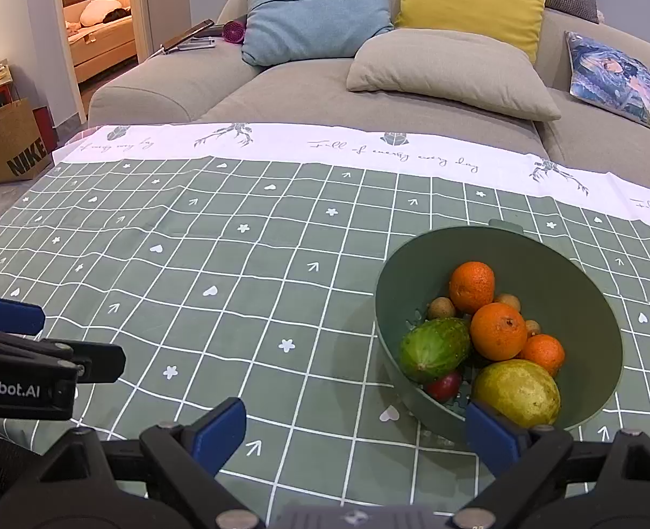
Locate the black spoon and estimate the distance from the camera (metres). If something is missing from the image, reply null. null
What's the depth of the large yellow-green fruit in this frame in metres? No need to be exact. If something is missing from the image, reply null. roughly 0.24 metres
Locate a cucumber and estimate the distance from the camera (metres). If something is missing from the image, reply null. x=434, y=350, 0.21 metres
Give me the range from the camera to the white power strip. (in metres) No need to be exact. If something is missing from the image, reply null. null
Which is further off, the point at x=329, y=37 or the point at x=279, y=271? the point at x=329, y=37
